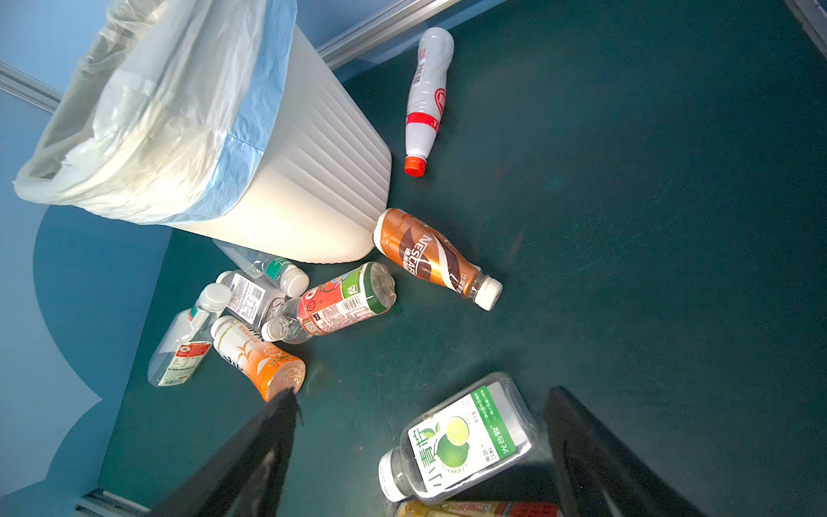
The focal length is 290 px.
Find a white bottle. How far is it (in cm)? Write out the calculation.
Position in the image: (426, 98)
Edges: (414, 175), (438, 28)
Span in pixels = √((438 - 414)² + (175 - 28)²) = 149 px
Actual span ≈ 21.1 cm
Distance = focal length × actual span / span in pixels = 290 × 21.1 / 149 = 41.1 cm
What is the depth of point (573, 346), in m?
0.284
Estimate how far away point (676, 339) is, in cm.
25.2
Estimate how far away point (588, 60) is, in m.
0.368
